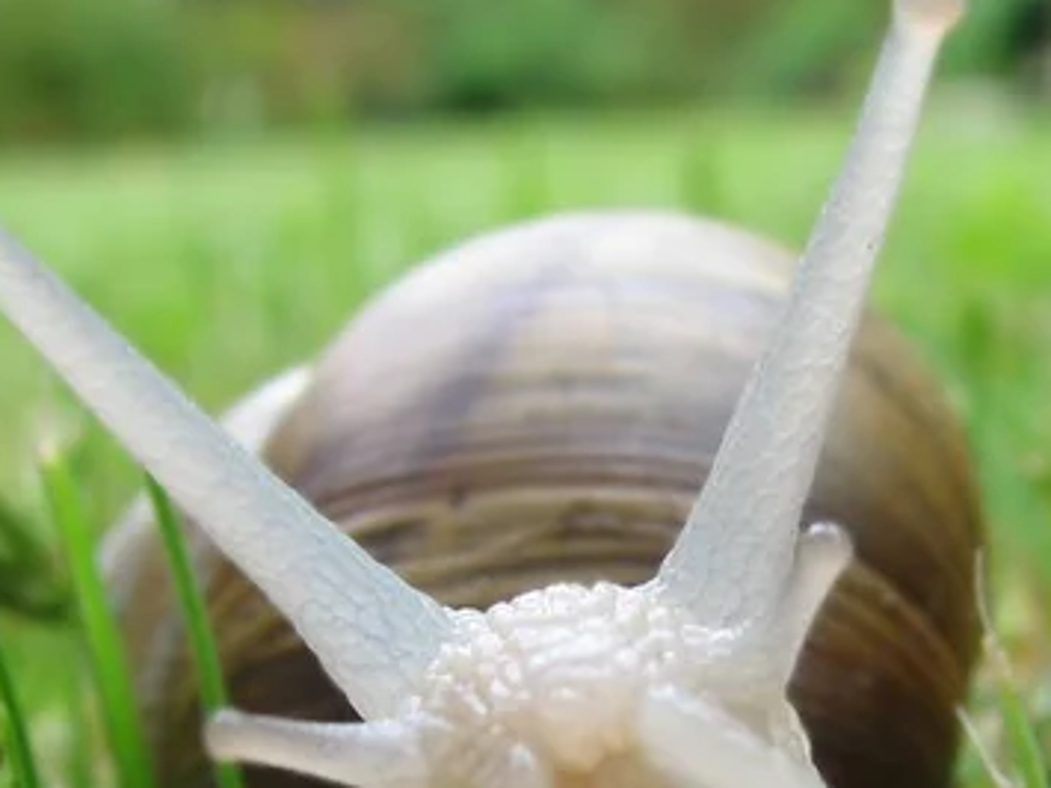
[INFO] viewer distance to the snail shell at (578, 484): 150 millimeters
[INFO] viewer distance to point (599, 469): 150 millimeters
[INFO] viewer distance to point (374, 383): 157 millimeters
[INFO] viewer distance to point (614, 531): 148 millimeters
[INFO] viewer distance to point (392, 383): 156 millimeters
